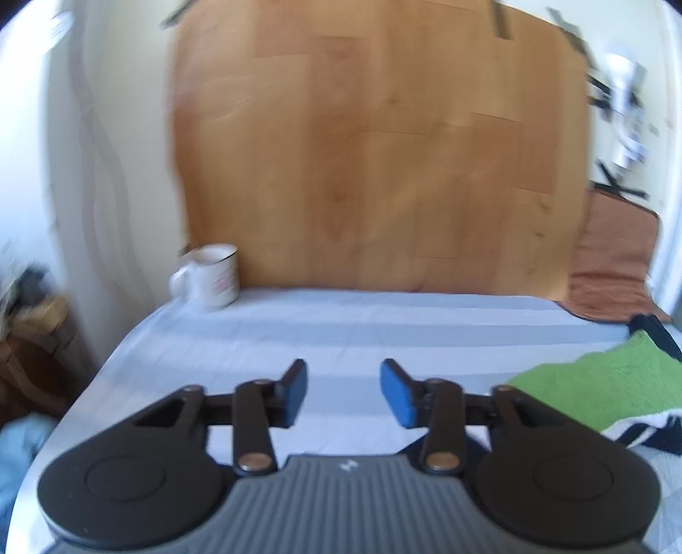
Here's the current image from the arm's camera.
Operator: What depth does the camera see the striped bed sheet at <341, 332> at (cm)? Answer in JSON.
Robot: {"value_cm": 44.9}
Operator: Is it the white mug at <211, 275> or the green knitted garment at <605, 383> that's closer to the camera? Answer in JSON.
Robot: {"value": "green knitted garment"}
Operator: camera to the wooden headboard at <375, 149> distance pls
Answer in cm. Answer in JSON.
Robot: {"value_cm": 45.9}
Operator: how far apart point <160, 79> and point <348, 119>
Answer in cm. Answer in JSON.
Robot: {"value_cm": 33.8}
Operator: How far does the camera sit from point <519, 258> (cm)? Answer in JSON.
Robot: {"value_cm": 55.2}
Operator: How much distance separates the camera from point <478, 278> (cm)? Answer in JSON.
Robot: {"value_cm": 57.5}
Operator: What's the camera's distance to point <160, 79> (cm)? Answer in JSON.
Robot: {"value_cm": 37.5}
Operator: Of point <348, 119> and point <456, 316>, which lies nearer to the camera? Answer in JSON.
Robot: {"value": "point <348, 119>"}
